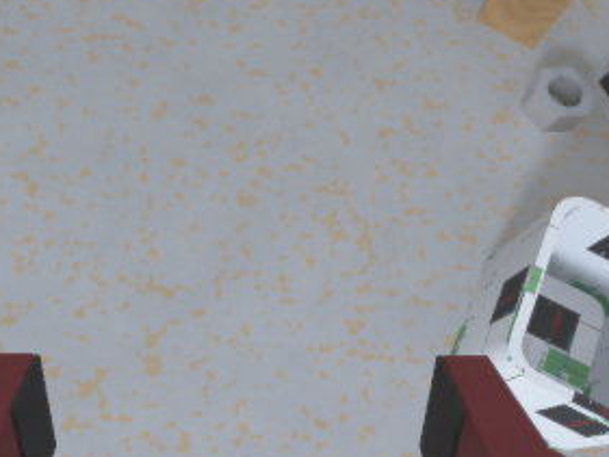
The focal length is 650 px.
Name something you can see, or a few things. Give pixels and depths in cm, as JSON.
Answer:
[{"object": "nut", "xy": [564, 92], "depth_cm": 48.0}, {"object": "bin", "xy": [590, 323], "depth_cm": 41.7}]

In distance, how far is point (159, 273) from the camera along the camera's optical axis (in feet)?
1.24

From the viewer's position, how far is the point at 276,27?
46.6 cm

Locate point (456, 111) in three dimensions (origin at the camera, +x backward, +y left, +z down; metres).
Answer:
(-0.466, -0.104, -0.080)

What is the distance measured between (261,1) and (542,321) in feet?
0.95

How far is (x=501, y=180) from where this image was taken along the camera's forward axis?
0.45 m

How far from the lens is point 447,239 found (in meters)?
0.42

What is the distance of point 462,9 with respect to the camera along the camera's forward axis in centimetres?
50.4

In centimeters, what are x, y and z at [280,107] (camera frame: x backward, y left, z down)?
(-44.0, 1.6, -8.1)

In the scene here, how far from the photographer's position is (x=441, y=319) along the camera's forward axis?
0.40 m

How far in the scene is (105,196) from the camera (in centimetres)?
39.0

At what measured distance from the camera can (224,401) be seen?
0.35 meters
